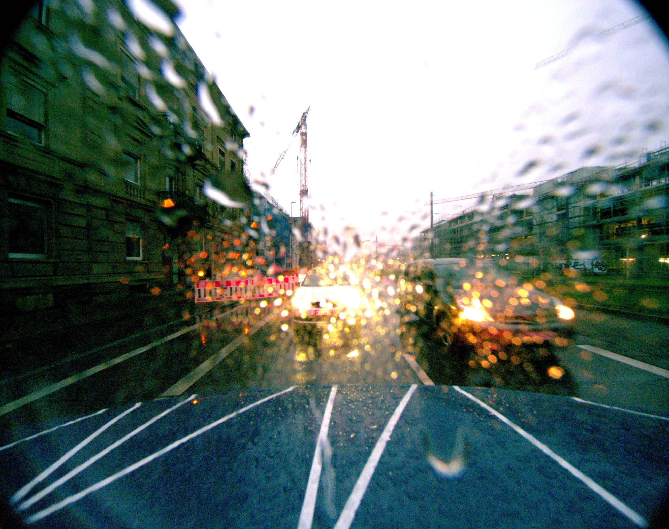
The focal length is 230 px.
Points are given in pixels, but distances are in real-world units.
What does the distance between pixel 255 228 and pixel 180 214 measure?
1470 cm

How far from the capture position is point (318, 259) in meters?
36.2

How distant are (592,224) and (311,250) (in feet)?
161

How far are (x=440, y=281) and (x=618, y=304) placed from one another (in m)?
8.10

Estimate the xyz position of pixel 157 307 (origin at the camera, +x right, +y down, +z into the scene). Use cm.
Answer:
(-689, 156, 909)

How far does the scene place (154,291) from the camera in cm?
1183

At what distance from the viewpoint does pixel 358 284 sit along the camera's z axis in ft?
18.8

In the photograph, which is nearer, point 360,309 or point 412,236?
point 360,309

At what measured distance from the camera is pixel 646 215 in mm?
35141

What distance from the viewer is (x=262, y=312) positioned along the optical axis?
1057 centimetres

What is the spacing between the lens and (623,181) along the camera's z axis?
4043cm

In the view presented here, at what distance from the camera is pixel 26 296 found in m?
7.16

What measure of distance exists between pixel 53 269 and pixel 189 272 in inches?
219

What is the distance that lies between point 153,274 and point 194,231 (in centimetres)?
404

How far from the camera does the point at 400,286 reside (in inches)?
262

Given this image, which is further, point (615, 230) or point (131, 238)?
point (615, 230)

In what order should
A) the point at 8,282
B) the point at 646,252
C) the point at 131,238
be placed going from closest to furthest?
the point at 8,282
the point at 131,238
the point at 646,252

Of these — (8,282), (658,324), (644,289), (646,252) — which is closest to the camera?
(658,324)

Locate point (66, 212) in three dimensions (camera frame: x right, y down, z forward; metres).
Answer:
(-9.39, -1.91, 8.20)

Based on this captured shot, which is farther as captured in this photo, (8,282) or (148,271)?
(148,271)

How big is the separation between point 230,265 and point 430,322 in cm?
1944

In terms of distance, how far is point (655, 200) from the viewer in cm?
3290

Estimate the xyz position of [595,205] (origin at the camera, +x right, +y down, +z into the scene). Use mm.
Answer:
(46876, -11163, 42438)
